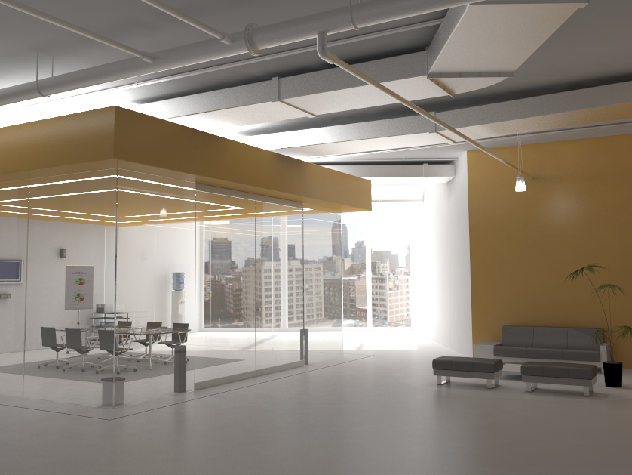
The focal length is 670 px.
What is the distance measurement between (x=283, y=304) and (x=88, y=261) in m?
4.51

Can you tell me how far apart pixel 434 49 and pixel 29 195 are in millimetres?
6425

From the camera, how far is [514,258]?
14119 mm

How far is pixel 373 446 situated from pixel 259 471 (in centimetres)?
143

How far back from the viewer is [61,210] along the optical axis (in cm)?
970

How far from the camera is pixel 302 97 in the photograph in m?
8.74

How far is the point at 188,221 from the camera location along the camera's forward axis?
10.5 metres

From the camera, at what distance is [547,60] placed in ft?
28.4

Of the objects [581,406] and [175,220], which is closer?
[581,406]

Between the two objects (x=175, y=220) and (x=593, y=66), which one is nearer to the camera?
(x=593, y=66)

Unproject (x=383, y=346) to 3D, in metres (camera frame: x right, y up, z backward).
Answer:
(1.73, -2.79, -17.35)

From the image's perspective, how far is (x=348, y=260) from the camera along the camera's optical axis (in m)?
22.6

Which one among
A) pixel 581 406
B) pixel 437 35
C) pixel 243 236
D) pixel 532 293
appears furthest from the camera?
pixel 532 293

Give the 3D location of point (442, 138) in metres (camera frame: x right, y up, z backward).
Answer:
(2.05, 1.61, -10.93)

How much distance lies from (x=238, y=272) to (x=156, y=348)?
236cm

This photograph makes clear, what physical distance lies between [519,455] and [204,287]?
5.78 m

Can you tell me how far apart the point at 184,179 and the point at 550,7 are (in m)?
6.13

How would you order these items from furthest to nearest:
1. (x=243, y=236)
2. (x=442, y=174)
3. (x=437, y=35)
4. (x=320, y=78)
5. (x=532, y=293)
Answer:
(x=442, y=174)
(x=532, y=293)
(x=243, y=236)
(x=320, y=78)
(x=437, y=35)

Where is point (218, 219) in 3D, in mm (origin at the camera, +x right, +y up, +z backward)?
(-1645, 305, -11196)

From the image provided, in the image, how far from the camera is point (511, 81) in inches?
377

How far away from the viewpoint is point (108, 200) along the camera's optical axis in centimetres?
923

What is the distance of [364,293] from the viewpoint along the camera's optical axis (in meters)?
22.6
